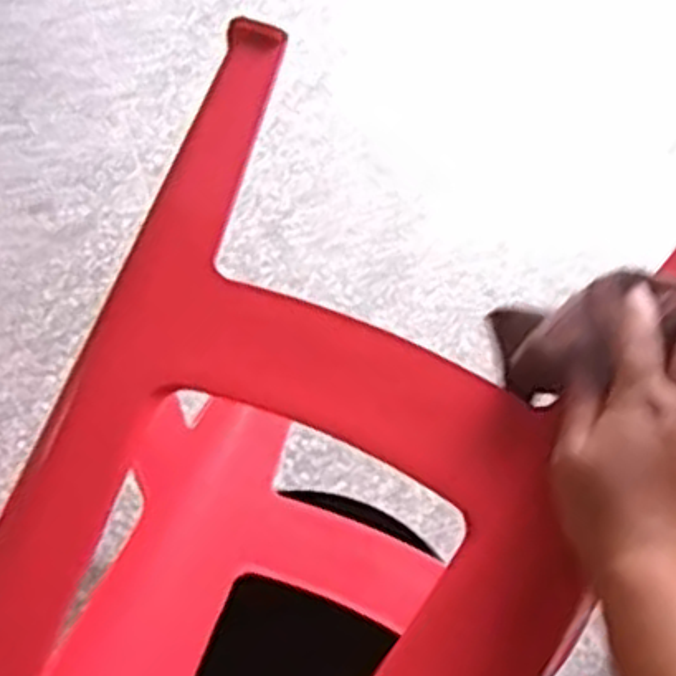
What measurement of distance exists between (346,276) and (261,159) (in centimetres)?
23.1

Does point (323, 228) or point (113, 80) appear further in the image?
point (113, 80)

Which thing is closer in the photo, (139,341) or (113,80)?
(139,341)

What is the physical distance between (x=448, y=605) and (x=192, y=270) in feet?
0.769

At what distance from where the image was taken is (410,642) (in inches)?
20.26

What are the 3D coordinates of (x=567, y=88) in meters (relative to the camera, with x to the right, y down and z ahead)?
(0.372, -0.403, 1.680)

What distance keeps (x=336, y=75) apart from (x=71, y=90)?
1.319 ft

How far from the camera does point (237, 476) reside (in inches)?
34.71

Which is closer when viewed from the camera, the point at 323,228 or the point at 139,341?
the point at 139,341

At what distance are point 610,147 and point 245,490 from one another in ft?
3.248

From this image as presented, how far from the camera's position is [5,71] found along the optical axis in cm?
168.3

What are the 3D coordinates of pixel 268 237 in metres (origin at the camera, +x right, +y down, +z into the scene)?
(-0.095, -0.141, 1.494)

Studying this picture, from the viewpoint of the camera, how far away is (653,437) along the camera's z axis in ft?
1.623

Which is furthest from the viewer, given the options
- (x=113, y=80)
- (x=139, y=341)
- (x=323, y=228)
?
(x=113, y=80)

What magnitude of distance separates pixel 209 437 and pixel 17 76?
1001 millimetres

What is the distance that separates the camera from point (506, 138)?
162.8 cm

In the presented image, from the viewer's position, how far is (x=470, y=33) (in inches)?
68.16

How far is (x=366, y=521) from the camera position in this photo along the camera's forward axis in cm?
91.2

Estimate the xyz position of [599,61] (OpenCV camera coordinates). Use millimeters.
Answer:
(431, -455, 1710)

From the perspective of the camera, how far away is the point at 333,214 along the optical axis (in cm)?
152.2

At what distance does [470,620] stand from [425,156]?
1.152 m

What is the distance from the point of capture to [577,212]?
153.5 cm

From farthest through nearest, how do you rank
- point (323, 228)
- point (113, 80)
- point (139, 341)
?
1. point (113, 80)
2. point (323, 228)
3. point (139, 341)
